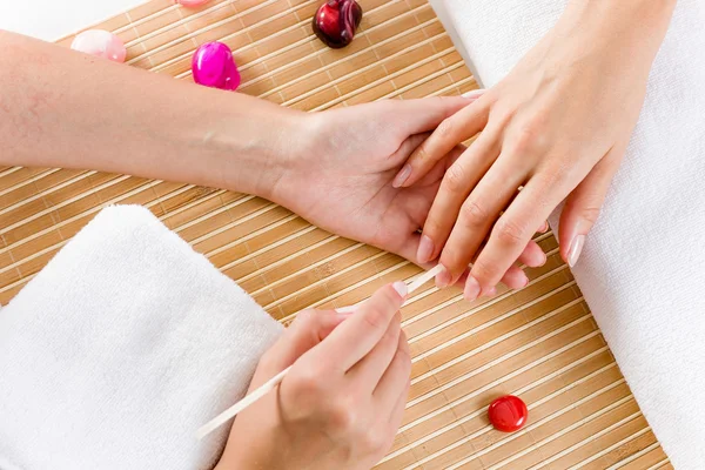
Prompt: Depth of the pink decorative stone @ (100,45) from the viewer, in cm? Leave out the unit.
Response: 70.6

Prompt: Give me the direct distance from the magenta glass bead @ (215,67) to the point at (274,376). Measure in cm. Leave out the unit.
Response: 20.0

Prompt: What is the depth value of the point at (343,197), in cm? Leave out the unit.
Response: 69.3

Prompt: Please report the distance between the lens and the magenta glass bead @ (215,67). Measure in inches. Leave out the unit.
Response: 27.6

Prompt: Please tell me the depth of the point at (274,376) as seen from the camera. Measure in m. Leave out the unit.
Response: 0.615

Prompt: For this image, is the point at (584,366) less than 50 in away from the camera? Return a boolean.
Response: True

